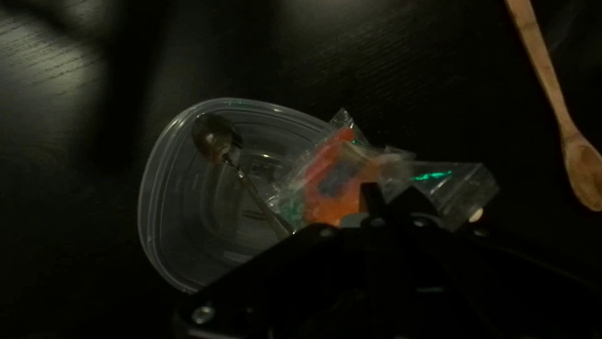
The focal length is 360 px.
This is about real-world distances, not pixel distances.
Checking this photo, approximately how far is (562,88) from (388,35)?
19.6cm

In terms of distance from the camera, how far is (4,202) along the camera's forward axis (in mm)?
346

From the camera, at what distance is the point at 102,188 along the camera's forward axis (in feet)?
1.154

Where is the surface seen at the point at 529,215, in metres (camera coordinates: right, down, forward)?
(0.249, 0.050, 0.392)

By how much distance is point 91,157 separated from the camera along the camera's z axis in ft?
1.142

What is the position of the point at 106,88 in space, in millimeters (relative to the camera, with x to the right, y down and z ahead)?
(-180, -75, 343)

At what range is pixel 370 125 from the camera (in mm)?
366

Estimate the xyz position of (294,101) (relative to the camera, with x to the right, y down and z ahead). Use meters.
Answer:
(-0.006, -0.067, 0.358)

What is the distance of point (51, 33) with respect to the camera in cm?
33.5

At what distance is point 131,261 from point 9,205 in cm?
12.1

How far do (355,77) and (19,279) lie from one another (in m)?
0.378

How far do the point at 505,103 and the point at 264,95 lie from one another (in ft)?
0.817

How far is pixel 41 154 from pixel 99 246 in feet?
0.329

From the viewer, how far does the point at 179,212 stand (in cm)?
29.4

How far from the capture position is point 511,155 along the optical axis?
38.2 centimetres

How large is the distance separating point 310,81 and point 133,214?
0.707 feet

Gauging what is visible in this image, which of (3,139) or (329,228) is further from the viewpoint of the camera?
(3,139)

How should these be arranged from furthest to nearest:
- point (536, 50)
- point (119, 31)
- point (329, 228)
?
point (536, 50), point (119, 31), point (329, 228)

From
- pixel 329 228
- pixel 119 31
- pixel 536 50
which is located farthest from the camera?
pixel 536 50

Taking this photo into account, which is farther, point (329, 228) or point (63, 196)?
point (63, 196)

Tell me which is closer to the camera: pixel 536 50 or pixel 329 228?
pixel 329 228

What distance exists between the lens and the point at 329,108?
361 millimetres

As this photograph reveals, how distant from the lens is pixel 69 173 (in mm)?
348
